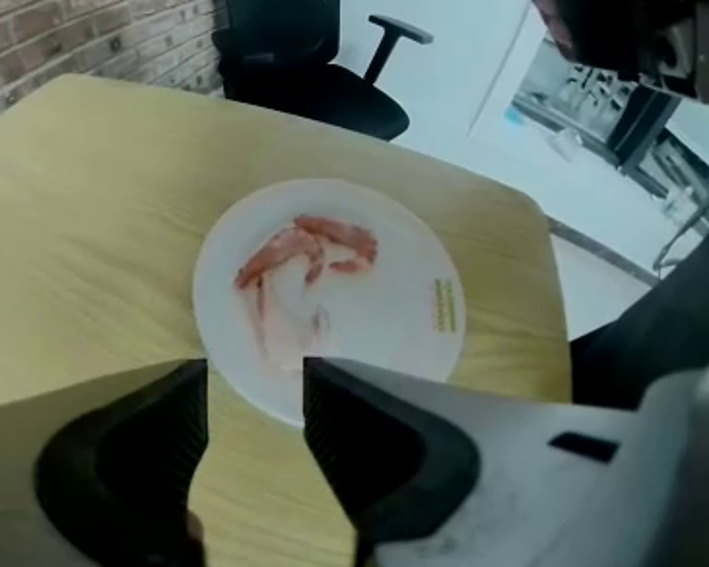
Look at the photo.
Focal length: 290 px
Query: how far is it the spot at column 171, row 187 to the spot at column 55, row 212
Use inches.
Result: 3.7 in
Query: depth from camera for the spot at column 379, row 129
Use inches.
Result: 31.7 in
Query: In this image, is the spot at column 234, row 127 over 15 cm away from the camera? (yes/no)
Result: yes
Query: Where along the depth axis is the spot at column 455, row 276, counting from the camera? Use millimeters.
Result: 191 mm
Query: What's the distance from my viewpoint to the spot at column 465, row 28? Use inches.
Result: 34.2 in
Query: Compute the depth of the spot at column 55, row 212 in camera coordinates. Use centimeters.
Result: 13.1 cm
